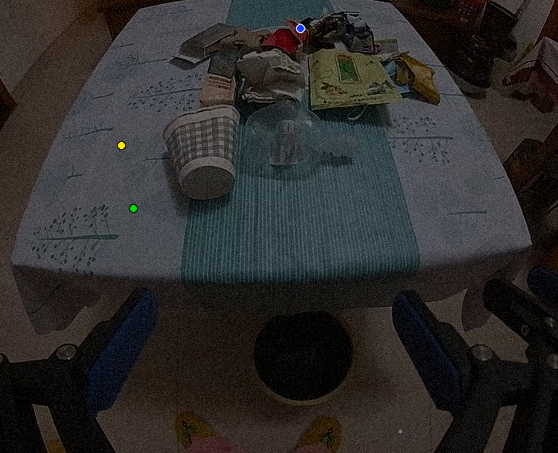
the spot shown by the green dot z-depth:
12.0 inches
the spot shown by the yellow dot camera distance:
13.6 inches
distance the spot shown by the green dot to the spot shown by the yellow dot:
4.3 inches
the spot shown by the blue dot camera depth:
15.5 inches
